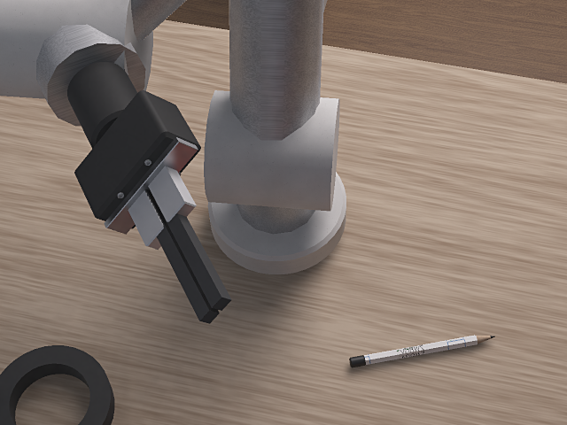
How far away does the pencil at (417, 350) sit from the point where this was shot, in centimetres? 104.9
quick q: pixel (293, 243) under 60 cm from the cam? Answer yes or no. no
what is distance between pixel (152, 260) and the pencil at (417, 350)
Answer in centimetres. 28.8
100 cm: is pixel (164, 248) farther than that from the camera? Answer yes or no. no
